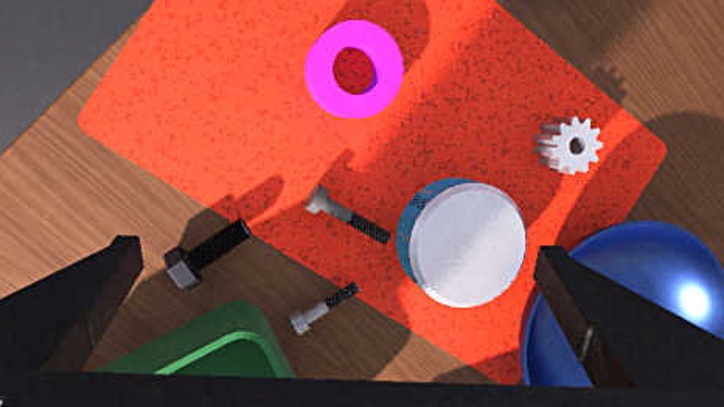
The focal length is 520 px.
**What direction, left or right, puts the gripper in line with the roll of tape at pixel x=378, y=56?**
Right

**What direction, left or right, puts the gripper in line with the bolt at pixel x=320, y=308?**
Left

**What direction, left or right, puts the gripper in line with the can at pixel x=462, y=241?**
Right

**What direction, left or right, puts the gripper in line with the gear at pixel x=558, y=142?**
Right

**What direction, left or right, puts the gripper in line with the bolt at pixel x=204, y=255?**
Left

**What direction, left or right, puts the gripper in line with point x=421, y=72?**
Right

